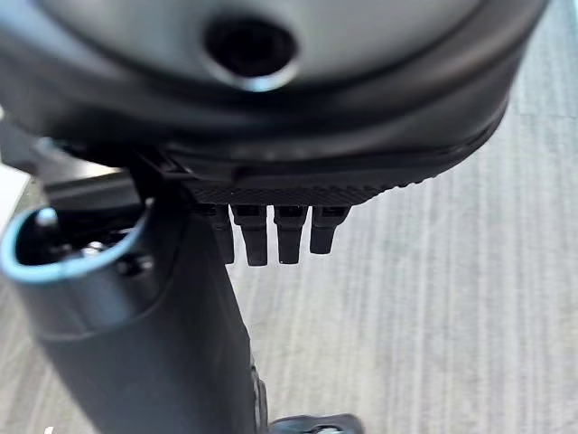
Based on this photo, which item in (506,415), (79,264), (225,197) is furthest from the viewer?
(506,415)

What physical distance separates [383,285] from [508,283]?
25.7cm

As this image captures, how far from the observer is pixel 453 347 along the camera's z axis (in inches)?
23.23

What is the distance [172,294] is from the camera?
46 mm

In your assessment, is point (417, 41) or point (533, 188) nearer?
point (417, 41)

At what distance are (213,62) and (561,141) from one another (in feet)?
2.920

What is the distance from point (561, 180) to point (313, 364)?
703 millimetres

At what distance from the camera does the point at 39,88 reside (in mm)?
39

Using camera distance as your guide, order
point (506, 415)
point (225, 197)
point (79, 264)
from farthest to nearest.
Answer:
point (506, 415), point (225, 197), point (79, 264)

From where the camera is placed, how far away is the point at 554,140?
0.631 m

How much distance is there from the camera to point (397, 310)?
0.629 m

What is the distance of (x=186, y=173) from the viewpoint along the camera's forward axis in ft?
0.174

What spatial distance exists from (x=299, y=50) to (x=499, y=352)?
2.453ft

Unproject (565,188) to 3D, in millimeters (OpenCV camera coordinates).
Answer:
(621, -85, 605)

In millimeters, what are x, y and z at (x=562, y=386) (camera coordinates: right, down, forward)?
(550, 319, 534)

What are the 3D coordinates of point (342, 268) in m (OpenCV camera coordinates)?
(0.137, 0.105, 0.678)

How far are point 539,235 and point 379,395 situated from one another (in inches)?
19.52

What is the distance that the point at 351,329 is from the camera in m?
0.643

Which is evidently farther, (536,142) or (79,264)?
(536,142)

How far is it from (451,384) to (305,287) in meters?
0.367

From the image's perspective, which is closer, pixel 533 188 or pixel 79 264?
pixel 79 264

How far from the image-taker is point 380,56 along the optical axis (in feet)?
0.141

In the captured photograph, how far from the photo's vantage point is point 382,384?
1.988ft
